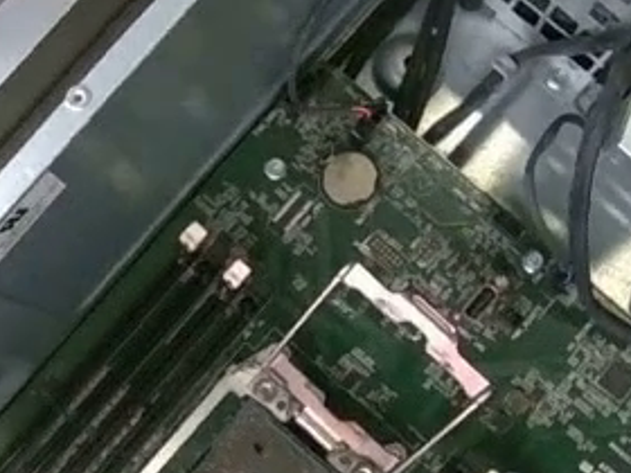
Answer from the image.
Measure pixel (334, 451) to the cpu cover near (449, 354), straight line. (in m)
0.065 m
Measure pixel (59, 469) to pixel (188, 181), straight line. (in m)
0.115 m
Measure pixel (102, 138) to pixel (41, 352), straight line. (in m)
0.117 m
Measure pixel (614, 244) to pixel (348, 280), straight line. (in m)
0.106 m
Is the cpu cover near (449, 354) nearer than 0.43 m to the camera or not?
yep
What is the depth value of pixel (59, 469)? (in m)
0.315 m
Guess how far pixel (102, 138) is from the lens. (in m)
0.229 m
